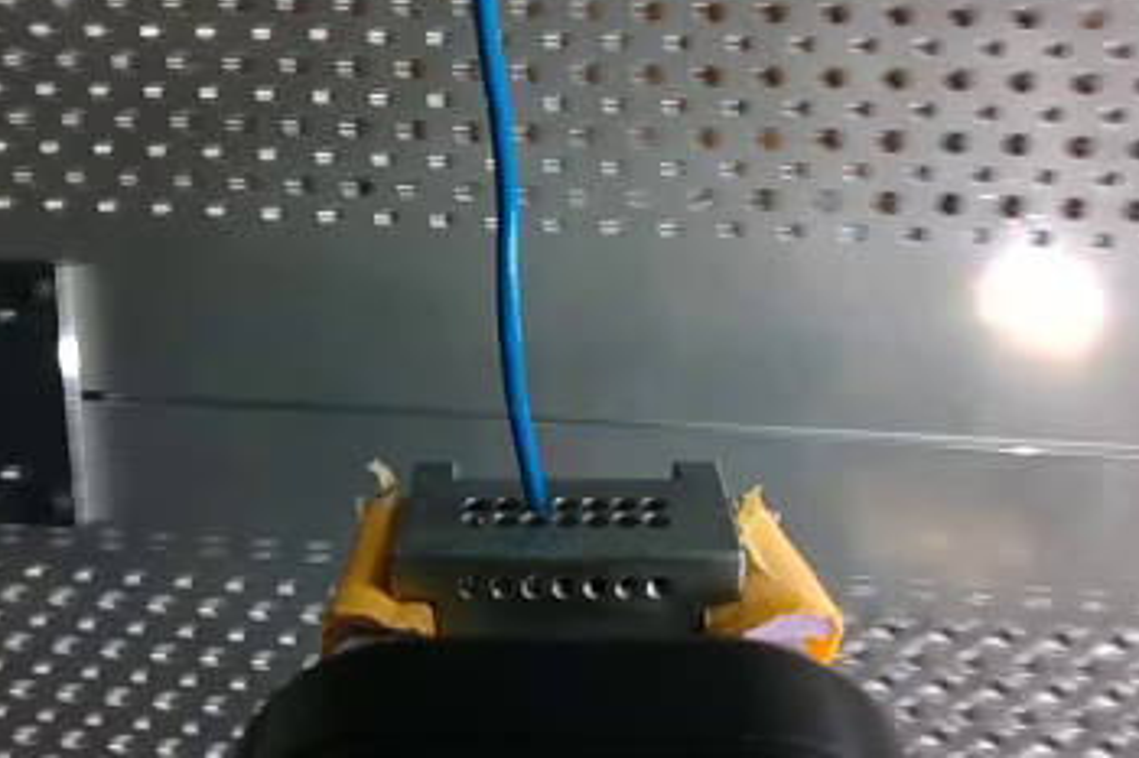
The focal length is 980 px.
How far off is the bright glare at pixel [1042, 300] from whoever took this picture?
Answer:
I'd estimate 32.9 centimeters.
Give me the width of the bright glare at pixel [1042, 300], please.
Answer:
I'd say 4.5 centimeters.
